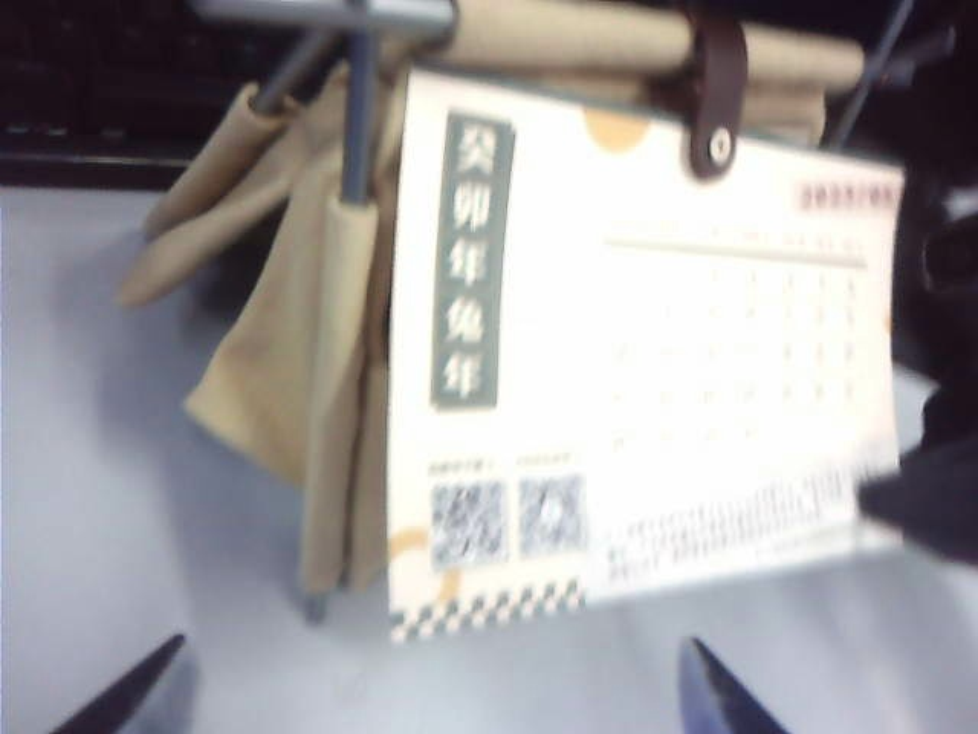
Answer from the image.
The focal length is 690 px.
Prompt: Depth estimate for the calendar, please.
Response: 17.5 cm

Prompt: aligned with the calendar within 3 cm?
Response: no

